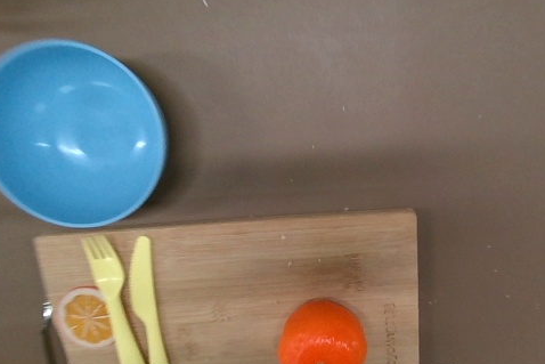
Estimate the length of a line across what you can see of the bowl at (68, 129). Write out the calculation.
Physical span ≈ 13.2 cm
Edge pixels: (28, 211), (106, 54)
Apparent span = √((106 − 28)² + (211 − 54)²) = 175 px
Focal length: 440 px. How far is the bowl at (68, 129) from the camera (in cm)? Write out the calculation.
Depth = focal length × physical span / apparent span = 440 × 13.2 / 175 = 33.2 cm
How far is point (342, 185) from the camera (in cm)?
38.3
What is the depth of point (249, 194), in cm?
38.2
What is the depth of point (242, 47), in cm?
35.4
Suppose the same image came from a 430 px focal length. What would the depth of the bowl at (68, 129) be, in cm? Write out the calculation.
Depth = focal length × physical span / apparent span = 430 × 13.2 / 175 = 32.4 cm
